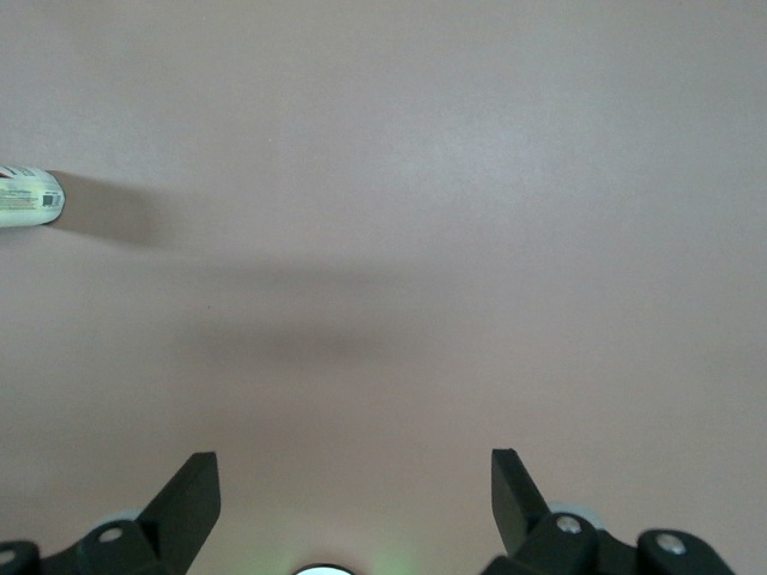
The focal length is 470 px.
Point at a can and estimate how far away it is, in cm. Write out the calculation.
Location: (28, 198)
Edge pixels: (32, 168), (32, 225)
Apparent size = 225 − 168 = 57 px
Real size ≈ 7.1 cm
Distance = focal length × real size ÷ apparent size = 470 × 7.1 ÷ 57 = 58.5 cm
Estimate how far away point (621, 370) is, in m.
0.622
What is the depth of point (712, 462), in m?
0.642
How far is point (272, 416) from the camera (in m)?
0.653
